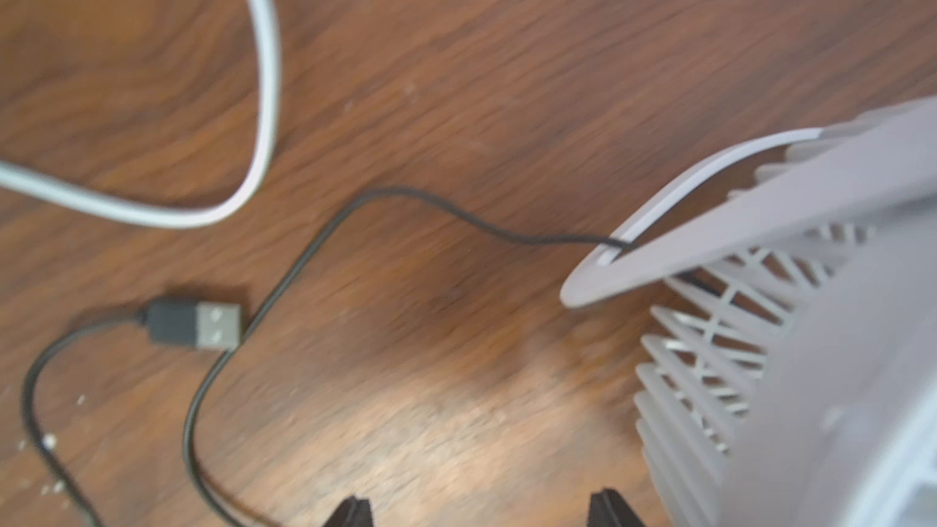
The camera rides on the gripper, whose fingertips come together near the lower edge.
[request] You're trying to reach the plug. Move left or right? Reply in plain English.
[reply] Looks like left.
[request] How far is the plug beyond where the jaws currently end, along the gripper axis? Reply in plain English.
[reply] Around 4.7 cm forward.
